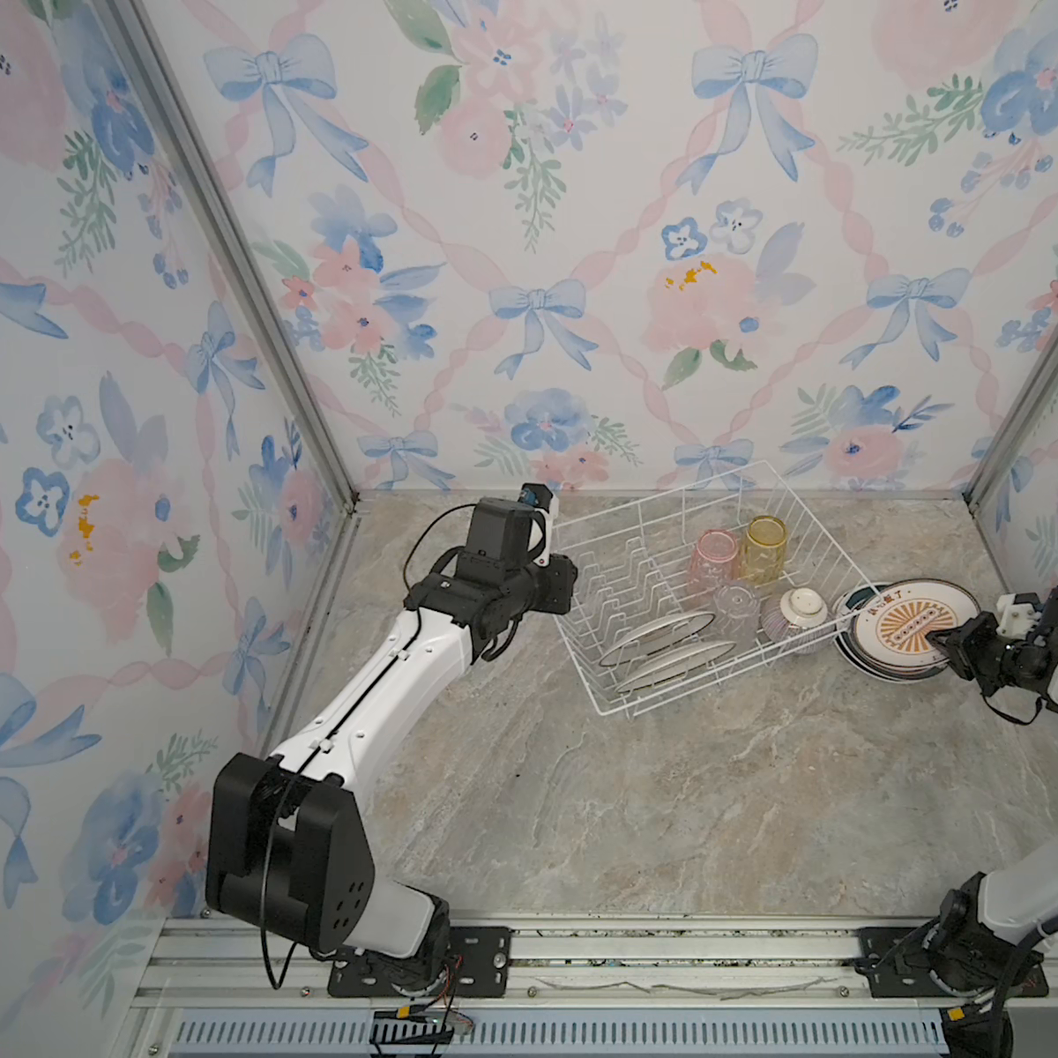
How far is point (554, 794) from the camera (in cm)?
88.1
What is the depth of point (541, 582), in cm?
73.9
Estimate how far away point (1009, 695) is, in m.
0.973
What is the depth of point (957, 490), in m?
1.262
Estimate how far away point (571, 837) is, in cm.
84.5
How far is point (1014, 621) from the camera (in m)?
0.880
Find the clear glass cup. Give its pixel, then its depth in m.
(730, 616), 0.932 m
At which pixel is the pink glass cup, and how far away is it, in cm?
(716, 561), 98.8 cm
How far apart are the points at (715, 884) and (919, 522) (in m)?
0.736
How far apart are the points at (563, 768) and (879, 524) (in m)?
0.708
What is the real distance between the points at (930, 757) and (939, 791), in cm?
4.7
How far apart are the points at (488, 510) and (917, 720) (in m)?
0.697
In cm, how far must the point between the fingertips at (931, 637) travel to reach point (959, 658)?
9.4
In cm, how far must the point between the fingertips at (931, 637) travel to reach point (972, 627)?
10.2
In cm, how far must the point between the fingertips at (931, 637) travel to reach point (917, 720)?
12.2
